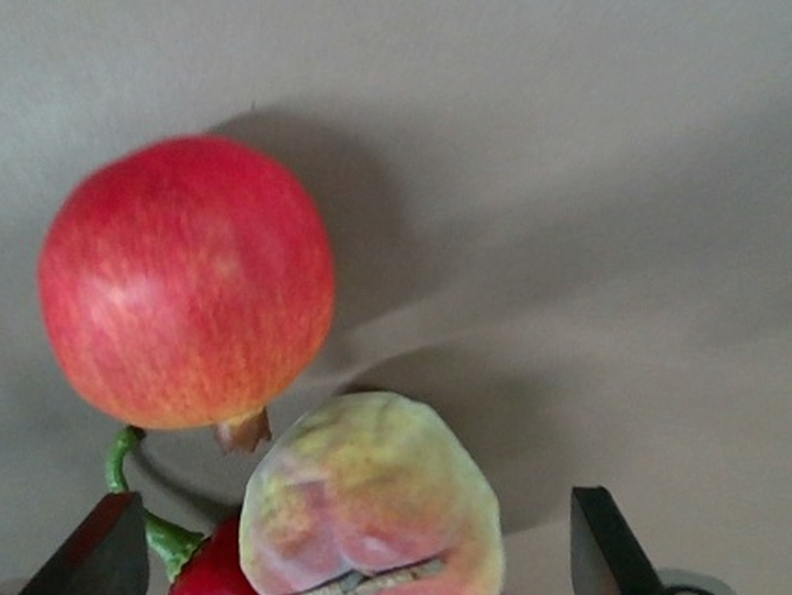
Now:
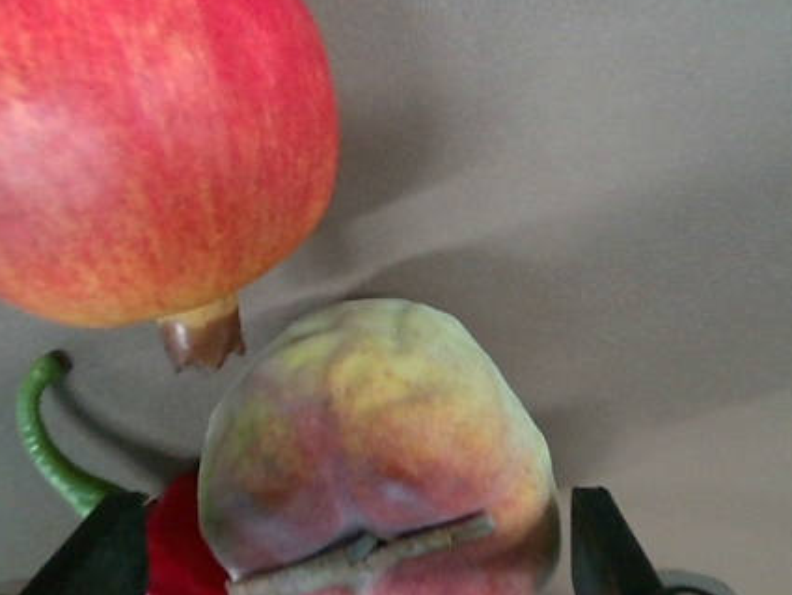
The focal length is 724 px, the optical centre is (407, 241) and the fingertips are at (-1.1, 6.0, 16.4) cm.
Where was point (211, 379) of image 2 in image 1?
[247, 458]
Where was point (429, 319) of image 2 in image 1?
[403, 413]
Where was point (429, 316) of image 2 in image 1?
[403, 410]
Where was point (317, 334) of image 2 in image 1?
[321, 427]
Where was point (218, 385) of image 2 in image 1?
[253, 461]
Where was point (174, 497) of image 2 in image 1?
[222, 539]
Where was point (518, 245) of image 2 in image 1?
[480, 344]
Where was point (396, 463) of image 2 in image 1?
[372, 524]
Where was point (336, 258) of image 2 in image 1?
[341, 357]
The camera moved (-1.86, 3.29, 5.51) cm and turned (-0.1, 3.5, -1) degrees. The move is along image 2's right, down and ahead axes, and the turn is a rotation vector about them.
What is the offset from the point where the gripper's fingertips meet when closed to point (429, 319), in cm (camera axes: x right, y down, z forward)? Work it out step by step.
In image 1: (403, 413)
Lens distortion: small
Corrected for the turn = (403, 413) rotated by (0.1, -3.5, 1) degrees = (356, 412)
Parallax in y = 412 − 319 = 93 px
Pixels from centre = 412 − 241 = 171 px
Depth = (focal length × move down − pixels from centre × move ahead) / parallax = (724 × 3.29 − 171 × 5.51) / 93 = (2381.96 − 942.21) / 93 = 1439.75 / 93 = 15.5 cm
Right of the camera = (x − centre x) × depth / focal length = (429 − 407) × 15.5 / 724 = 0.5 cm
Down from the camera = (y − centre y) × depth / focal length = (319 − 241) × 15.5 / 724 = 1.7 cm
From the fingertips = (right, down, depth) − fingertips = (0.5, 1.7, 15.5) − (-1.1, 6.0, 16.4) = (1.6, -4.3, -0.9) cm
Between the fingers? no
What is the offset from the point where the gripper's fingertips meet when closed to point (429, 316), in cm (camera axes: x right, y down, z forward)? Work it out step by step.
In image 1: (403, 410)
Lens distortion: small
Corrected for the turn = (403, 410) rotated by (0.1, -3.5, 1) degrees = (356, 409)
Parallax in y = 409 − 316 = 93 px
Pixels from centre = 409 − 241 = 168 px
Depth = (focal length × move down − pixels from centre × move ahead) / parallax = (724 × 3.29 − 168 × 5.51) / 93 = (2381.96 − 925.68) / 93 = 1456.28 / 93 = 15.7 cm
Right of the camera = (x − centre x) × depth / focal length = (429 − 407) × 15.7 / 724 = 0.5 cm
Down from the camera = (y − centre y) × depth / focal length = (316 − 241) × 15.7 / 724 = 1.6 cm
From the fingertips = (right, down, depth) − fingertips = (0.5, 1.6, 15.7) − (-1.1, 6.0, 16.4) = (1.6, -4.4, -0.7) cm
Between the fingers? no
